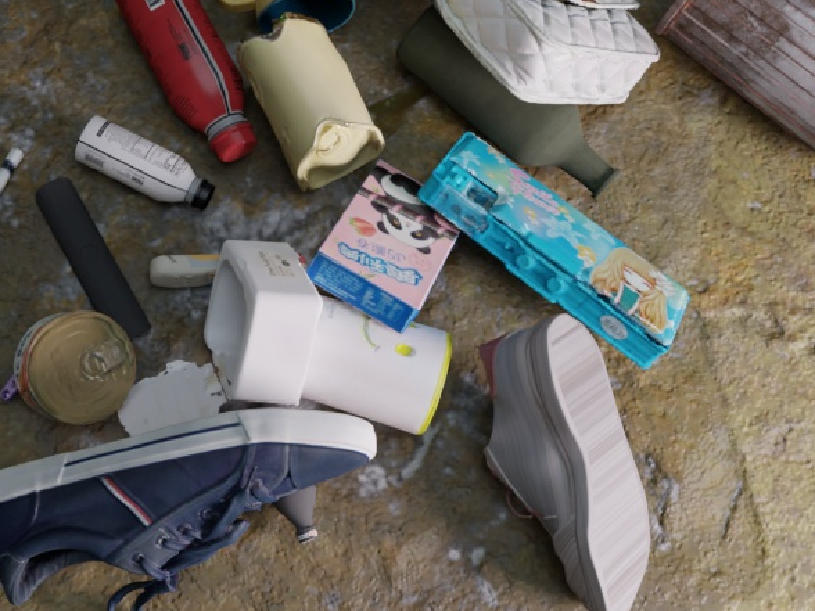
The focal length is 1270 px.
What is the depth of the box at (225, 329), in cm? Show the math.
Edge pixels: (259, 242), (134, 436)
Real size across the line of sight ~ 17.5 cm
Apparent size = sqrt((259 - 134)**2 + (436 - 242)**2) = 231 px
Depth = focal length * real size / apparent size = 1270 * 17.5 / 231 = 96.2 cm
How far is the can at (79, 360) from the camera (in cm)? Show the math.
Edge pixels: (13, 367), (136, 367)
Real size across the line of sight ~ 9.3 cm
Apparent size = 136 - 13 = 123 px
Depth = focal length * real size / apparent size = 1270 * 9.3 / 123 = 96.0 cm
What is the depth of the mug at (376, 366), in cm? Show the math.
Edge pixels: (313, 346), (444, 384)
Real size across the line of sight ~ 10.5 cm
Apparent size = sqrt((444 - 313)**2 + (384 - 346)**2) = 136 px
Depth = focal length * real size / apparent size = 1270 * 10.5 / 136 = 98.1 cm
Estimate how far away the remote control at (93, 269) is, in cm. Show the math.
Edge pixels: (47, 181), (135, 340)
Real size across the line of sight ~ 14.5 cm
Apparent size = sqrt((135 - 47)**2 + (340 - 181)**2) = 182 px
Depth = focal length * real size / apparent size = 1270 * 14.5 / 182 = 101.2 cm
